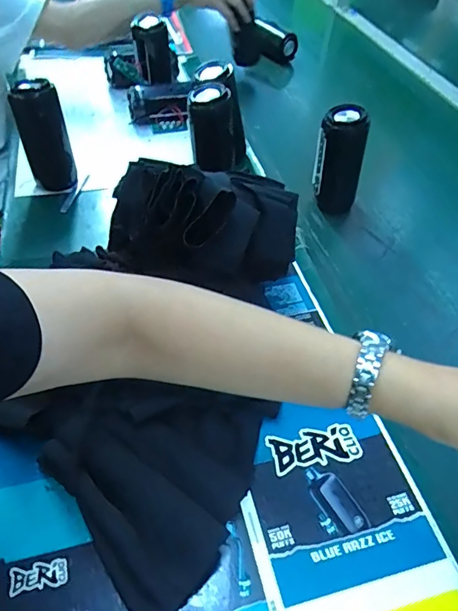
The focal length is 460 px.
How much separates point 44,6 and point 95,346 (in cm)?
68.7

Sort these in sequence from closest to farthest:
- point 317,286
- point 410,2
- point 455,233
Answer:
point 317,286
point 455,233
point 410,2

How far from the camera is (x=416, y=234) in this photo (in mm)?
678

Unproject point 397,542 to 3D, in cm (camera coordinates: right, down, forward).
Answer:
(13.9, 19.5, 38.1)

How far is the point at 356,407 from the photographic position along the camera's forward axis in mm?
288

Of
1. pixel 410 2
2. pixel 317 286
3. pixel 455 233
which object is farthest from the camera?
pixel 410 2

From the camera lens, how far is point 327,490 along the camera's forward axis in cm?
40.8

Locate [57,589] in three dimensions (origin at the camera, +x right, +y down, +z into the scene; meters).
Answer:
(-0.130, 0.215, 0.350)

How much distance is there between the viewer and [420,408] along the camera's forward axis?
0.264 meters

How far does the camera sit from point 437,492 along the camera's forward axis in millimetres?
421

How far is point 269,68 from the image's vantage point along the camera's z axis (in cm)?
100.7

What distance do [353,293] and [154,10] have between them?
1.937 feet

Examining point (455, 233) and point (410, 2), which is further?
point (410, 2)

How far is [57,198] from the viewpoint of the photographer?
0.671m

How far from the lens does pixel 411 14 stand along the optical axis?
5.338ft

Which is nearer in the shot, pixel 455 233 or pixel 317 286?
pixel 317 286

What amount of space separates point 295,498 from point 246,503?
0.146 feet

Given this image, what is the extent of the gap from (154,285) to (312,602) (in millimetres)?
268

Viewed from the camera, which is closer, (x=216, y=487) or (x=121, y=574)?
(x=121, y=574)

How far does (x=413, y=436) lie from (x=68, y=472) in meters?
0.314

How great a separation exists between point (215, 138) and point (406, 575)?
21.51 inches

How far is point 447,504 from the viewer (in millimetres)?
415

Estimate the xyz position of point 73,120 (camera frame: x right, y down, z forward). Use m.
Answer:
(-0.274, -0.326, 0.814)
